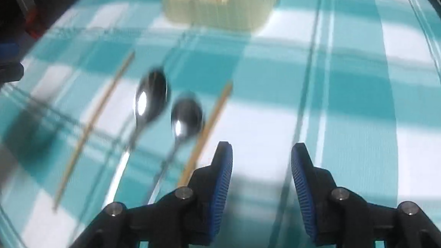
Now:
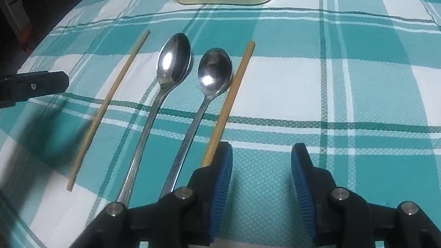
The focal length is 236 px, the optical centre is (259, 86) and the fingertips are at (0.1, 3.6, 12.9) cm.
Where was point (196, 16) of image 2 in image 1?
[180, 43]
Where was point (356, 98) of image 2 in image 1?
[326, 165]
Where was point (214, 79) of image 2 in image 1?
[183, 127]
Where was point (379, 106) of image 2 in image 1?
[349, 176]
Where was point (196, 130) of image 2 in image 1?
[164, 176]
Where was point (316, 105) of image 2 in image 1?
[282, 170]
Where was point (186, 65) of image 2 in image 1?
[161, 105]
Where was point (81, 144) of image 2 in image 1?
[65, 167]
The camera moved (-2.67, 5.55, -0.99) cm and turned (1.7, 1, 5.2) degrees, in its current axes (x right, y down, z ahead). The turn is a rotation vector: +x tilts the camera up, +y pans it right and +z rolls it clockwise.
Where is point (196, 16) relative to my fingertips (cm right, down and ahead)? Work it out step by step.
In image 1: (180, 43)
Lens distortion: small
Corrected for the turn = (180, 43) rotated by (-1.7, -1, -5.2) degrees = (172, 57)
Parallax in y = 57 - 16 = 41 px
Pixels from centre = 57 - 86 = -29 px
Depth = (focal length * move down - pixels from centre * move ahead) / parallax = (236 * 5.55 - (-29) * (-0.99)) / 41 = (1309.8 - 28.71) / 41 = 1281.09 / 41 = 31.2 cm
Right of the camera ≈ -8.9 cm
Down from the camera ≈ -9.8 cm
From the fingertips = (right, down, depth) - fingertips = (-8.9, -9.8, 31.2) - (0.1, 3.6, 12.9) = (-9.0, -13.4, 18.3) cm
Between the fingers? no
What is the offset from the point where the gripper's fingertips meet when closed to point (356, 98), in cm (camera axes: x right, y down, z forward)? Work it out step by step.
In image 1: (326, 165)
Lens distortion: small
Corrected for the turn = (326, 165) rotated by (-1.7, -1, -5.2) degrees = (329, 166)
Parallax in y = 166 - 98 = 68 px
Pixels from centre = 166 - 86 = 80 px
Depth = (focal length * move down - pixels from centre * move ahead) / parallax = (236 * 5.55 - 80 * (-0.99)) / 68 = (1309.8 - (-79.2)) / 68 = 1389 / 68 = 20.4 cm
Right of the camera ≈ 8.9 cm
Down from the camera ≈ 1.2 cm
From the fingertips = (right, down, depth) - fingertips = (8.9, 1.2, 20.4) - (0.1, 3.6, 12.9) = (8.8, -2.4, 7.5) cm
Between the fingers? no
